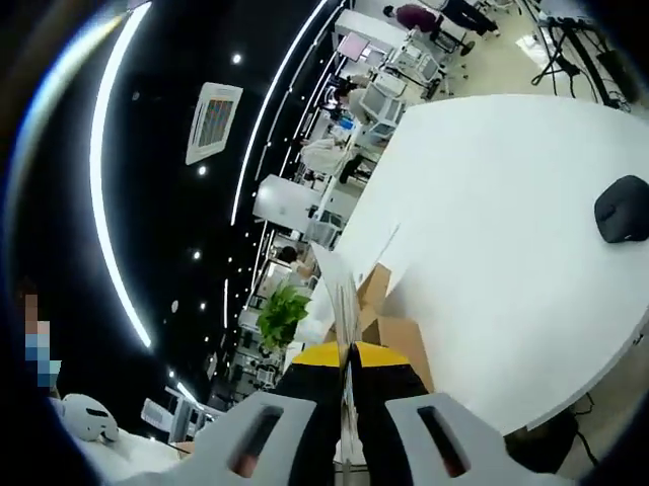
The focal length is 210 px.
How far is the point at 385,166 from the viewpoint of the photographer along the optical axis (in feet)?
3.158

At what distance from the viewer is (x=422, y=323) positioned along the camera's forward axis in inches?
15.28

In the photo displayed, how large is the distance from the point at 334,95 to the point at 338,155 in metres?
1.169

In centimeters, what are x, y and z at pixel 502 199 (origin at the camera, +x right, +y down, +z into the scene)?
(27.0, -8.1, 28.0)

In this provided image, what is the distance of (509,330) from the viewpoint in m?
0.202

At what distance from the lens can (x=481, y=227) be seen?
31.8cm

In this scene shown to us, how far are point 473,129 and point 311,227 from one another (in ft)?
11.489

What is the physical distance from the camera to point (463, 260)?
340 millimetres

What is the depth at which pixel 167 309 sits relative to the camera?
240.1cm

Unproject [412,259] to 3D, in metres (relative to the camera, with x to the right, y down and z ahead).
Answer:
(0.173, 0.029, 0.510)

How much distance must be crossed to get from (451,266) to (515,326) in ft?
0.604

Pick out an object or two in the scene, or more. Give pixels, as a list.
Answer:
- thin white-faced cardboard lid (341,289)
- dark computer mouse (621,208)

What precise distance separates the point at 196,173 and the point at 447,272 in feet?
9.991

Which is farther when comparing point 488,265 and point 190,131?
point 190,131

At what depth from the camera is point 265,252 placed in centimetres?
486.3

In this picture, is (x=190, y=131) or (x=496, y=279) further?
(x=190, y=131)

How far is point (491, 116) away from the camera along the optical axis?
0.327m
